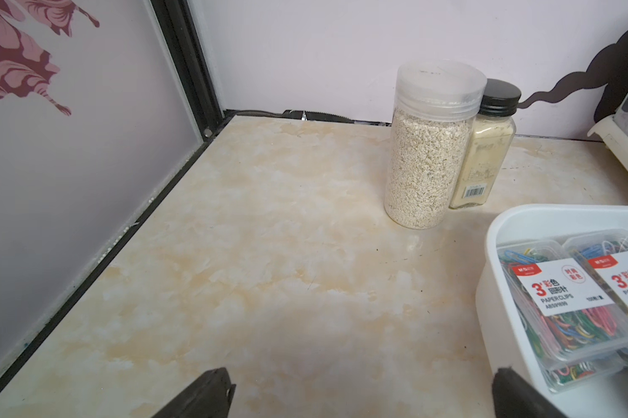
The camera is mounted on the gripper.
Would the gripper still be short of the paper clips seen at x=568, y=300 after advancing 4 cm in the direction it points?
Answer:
Yes.
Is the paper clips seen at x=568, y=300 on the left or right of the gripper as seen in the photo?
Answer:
Right for the paper clips seen at x=568, y=300.
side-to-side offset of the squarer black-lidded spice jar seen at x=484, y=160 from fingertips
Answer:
11 cm to the right or so.
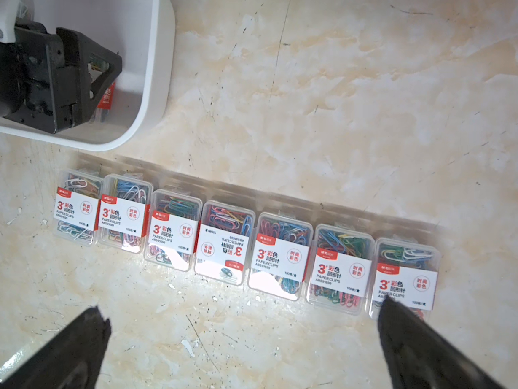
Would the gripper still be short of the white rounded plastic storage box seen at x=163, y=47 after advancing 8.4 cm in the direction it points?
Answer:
Yes.
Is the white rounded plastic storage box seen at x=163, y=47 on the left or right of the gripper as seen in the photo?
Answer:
Left for the white rounded plastic storage box seen at x=163, y=47.
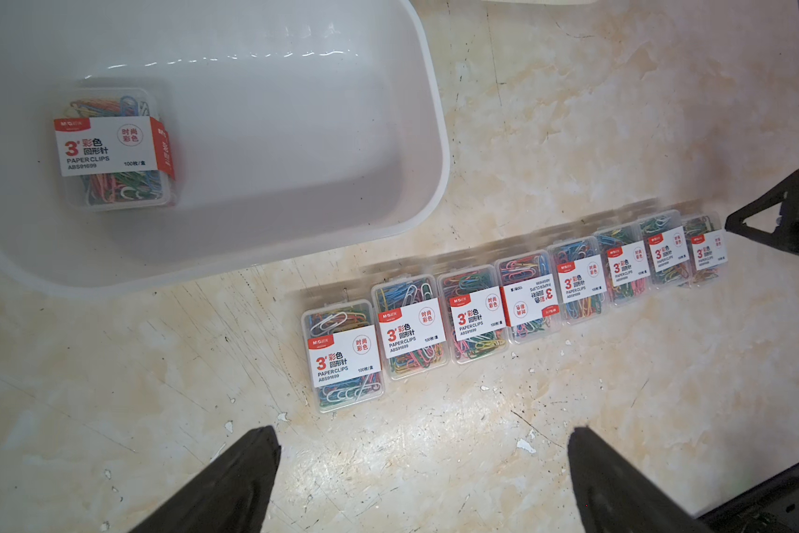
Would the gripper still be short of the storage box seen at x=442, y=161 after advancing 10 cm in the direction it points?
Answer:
Yes.
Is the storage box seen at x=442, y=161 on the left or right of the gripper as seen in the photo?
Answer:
Right for the storage box seen at x=442, y=161.
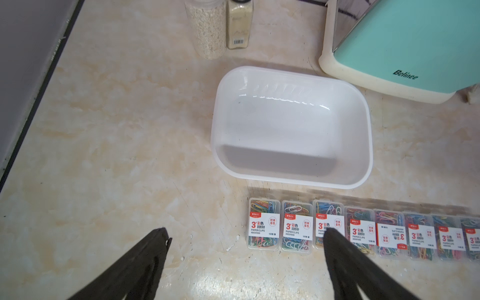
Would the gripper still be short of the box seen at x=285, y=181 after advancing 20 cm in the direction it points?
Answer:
No.
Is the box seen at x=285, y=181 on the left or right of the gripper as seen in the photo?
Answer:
Right for the box seen at x=285, y=181.
